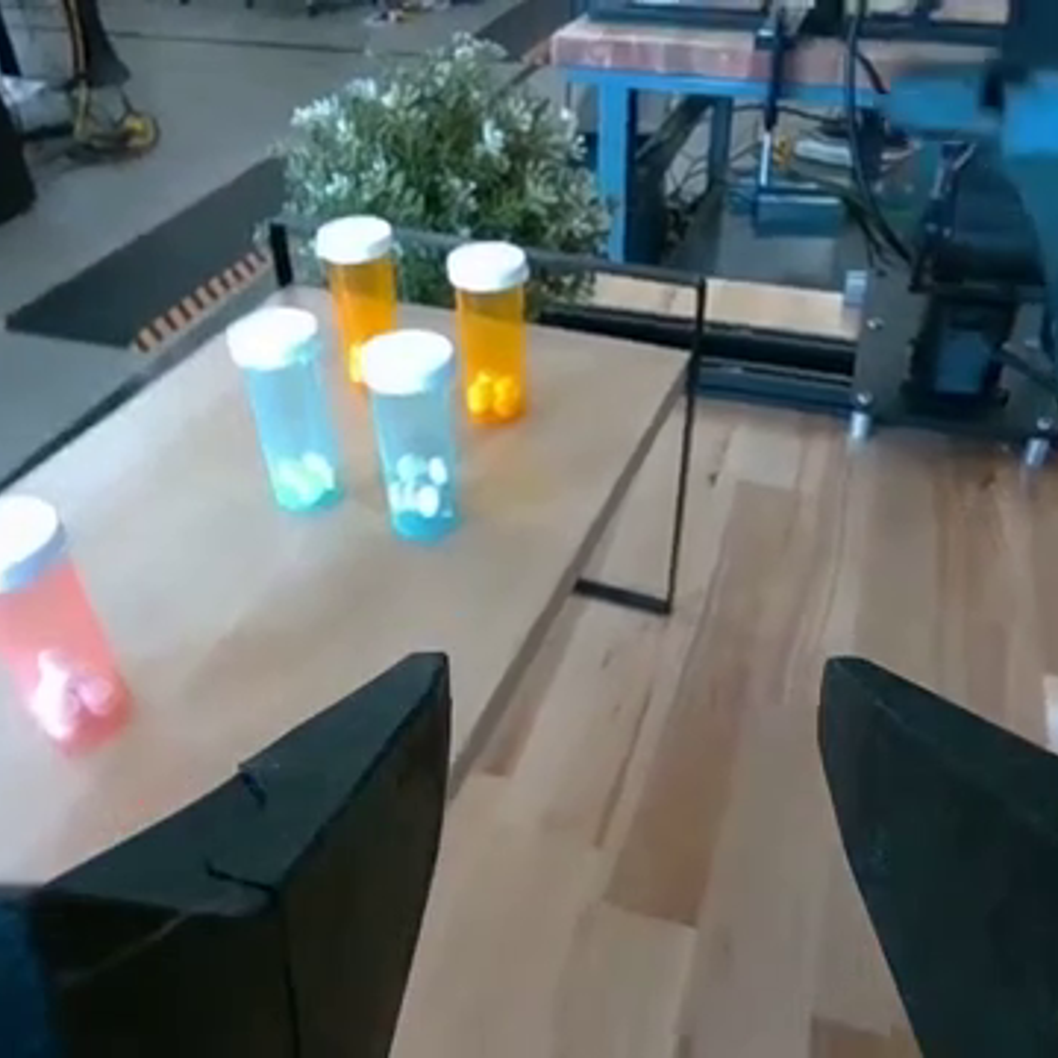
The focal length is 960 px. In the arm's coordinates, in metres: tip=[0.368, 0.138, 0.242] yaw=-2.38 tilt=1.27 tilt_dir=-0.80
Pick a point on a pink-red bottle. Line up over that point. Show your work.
Pink-red bottle: at (33, 615)
Where the gripper would land: below the picture
Offset right in the picture ~ -0.135 m
Offset up in the picture ~ 0.087 m
Picture right, in the arm's axes = (cos(yaw), sin(yaw)) = (cos(-2.38), sin(-2.38)) = (-0.724, -0.690)
Picture up, in the arm's axes = (-sin(yaw), cos(yaw)) = (0.690, -0.724)
Move = offset right * picture right + offset up * picture up = -0.135 * (-0.724, -0.690) + 0.087 * (0.690, -0.724) = (0.158, 0.030) m
New position = tip + move = (0.368, 0.138) + (0.158, 0.030) = (0.526, 0.168) m
Distance to move = sqrt(0.158**2 + 0.030**2) = 0.161 m
Lined up before moving (within 0.02 m)? 0.161 >= 0.02, so no
